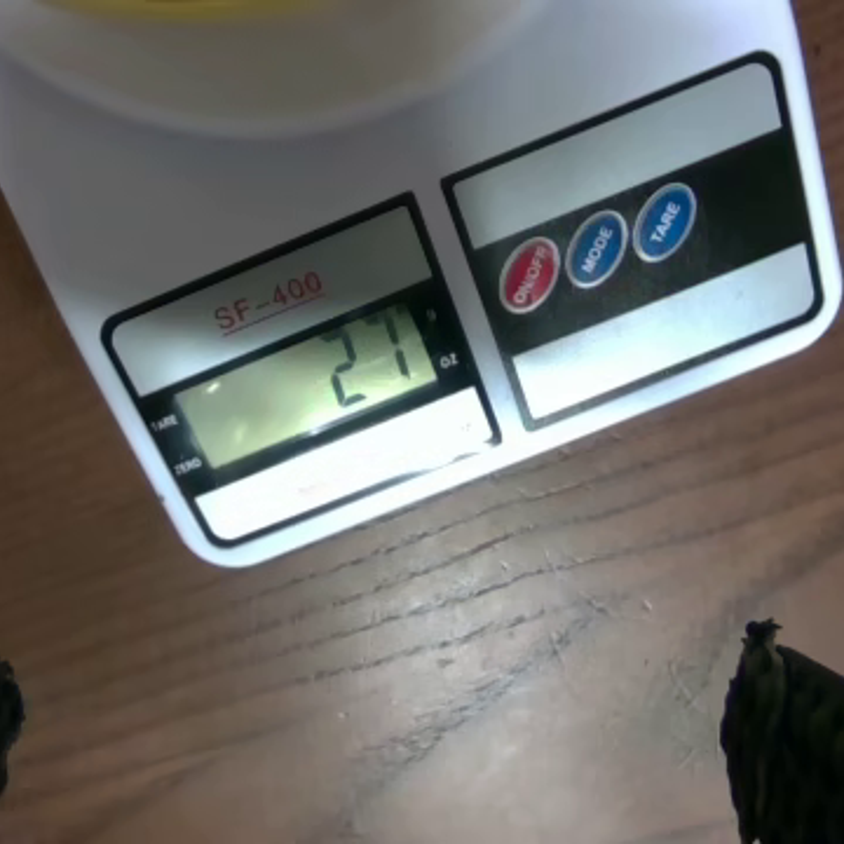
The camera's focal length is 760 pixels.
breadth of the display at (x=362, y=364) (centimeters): 1.8
